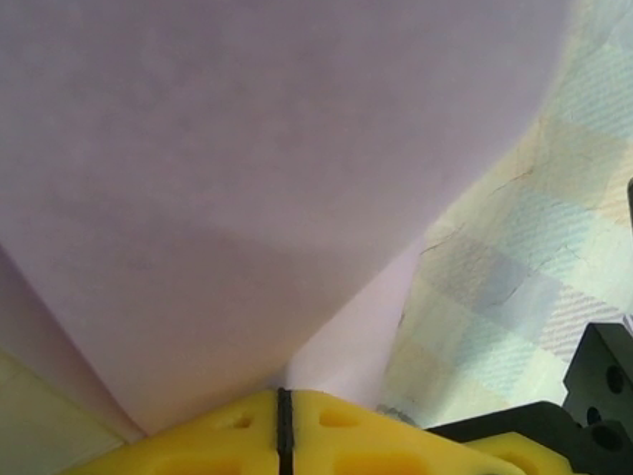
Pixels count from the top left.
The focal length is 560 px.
> How far is pixel <423, 19> from me, looking through this camera?
0.082 metres
> Report the depth value at pixel <428, 79>.
0.090 metres
> How much distance lies between pixel <423, 19> and pixel <577, 375>, point to point?
0.115 metres
> How far back from the lens is pixel <577, 375>?
0.156 metres
> From this vantage point, how far off is pixel <239, 172>?
0.065 metres
> For the log: distance between pixel <112, 325> and pixel <239, 172>?
0.022 metres
> How far does pixel <112, 325> lie from the point of view of this shot?
0.061 metres
> Range to pixel <334, 435>?
0.075 metres
